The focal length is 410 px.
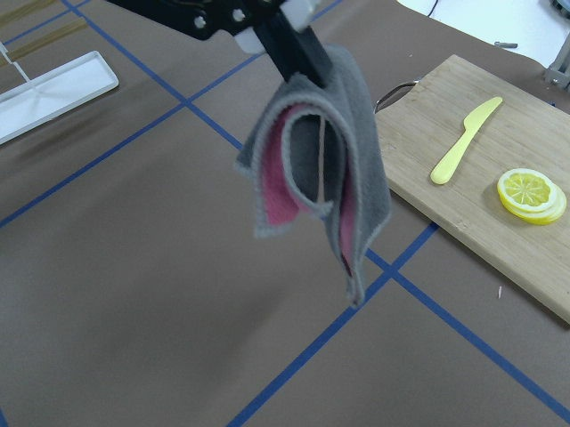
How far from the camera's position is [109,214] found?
53.4 centimetres

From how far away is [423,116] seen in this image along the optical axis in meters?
0.552

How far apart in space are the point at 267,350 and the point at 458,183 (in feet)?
0.958

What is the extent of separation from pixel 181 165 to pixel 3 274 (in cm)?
25.5

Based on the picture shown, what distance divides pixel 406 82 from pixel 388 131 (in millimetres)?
117

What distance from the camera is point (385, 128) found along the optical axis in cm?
54.7

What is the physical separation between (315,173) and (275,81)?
1.492 ft

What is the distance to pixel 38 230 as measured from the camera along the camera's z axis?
20.91 inches

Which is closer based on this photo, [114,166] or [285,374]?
[285,374]

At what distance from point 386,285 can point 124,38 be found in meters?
0.635

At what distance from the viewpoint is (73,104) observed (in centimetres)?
65.3

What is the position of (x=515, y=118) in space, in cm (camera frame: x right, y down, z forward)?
(29.8, -12.2, 53.4)

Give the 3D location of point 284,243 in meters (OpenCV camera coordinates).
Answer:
(-0.002, 0.037, 0.486)

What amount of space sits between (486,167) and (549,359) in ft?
0.729

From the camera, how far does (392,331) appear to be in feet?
1.377

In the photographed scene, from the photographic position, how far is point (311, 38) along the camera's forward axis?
205 millimetres

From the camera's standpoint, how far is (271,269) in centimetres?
47.0

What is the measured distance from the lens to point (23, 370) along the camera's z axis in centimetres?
43.5

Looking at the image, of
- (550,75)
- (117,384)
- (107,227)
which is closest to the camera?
(117,384)

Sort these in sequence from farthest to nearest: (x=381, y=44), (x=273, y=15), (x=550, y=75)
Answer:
(x=381, y=44)
(x=550, y=75)
(x=273, y=15)

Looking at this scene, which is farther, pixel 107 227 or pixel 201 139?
pixel 201 139

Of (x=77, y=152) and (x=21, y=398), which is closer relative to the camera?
(x=21, y=398)

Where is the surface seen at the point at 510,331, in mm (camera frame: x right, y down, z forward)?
(223, 119, 409)
